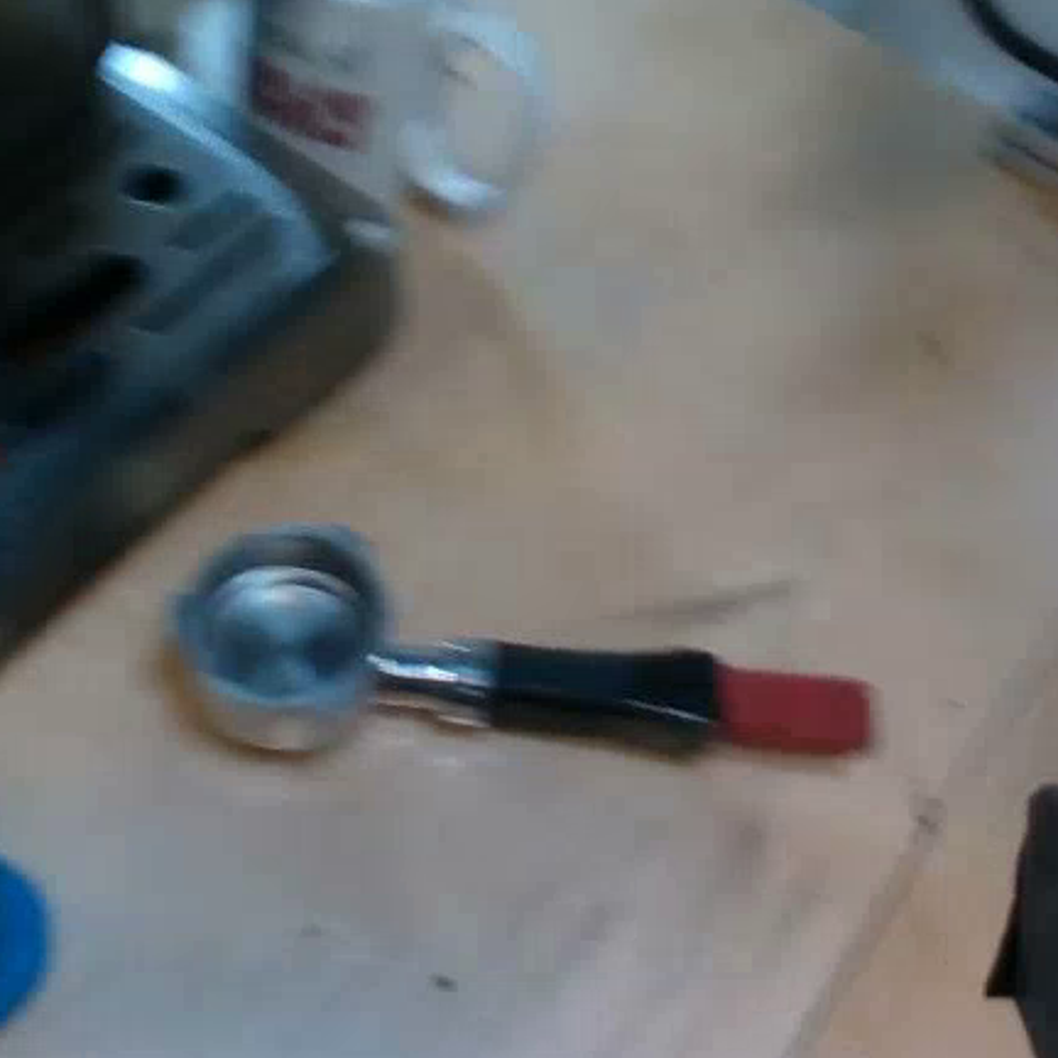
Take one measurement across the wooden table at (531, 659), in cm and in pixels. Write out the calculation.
Real size: about 24.3 cm
Edge pixels: (260, 454), (875, 919)
Apparent size = sqrt((875 - 260)^2 + (919 - 454)^2) = 771 px
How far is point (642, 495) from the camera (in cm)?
51.1
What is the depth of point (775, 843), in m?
0.442
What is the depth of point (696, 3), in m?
0.678
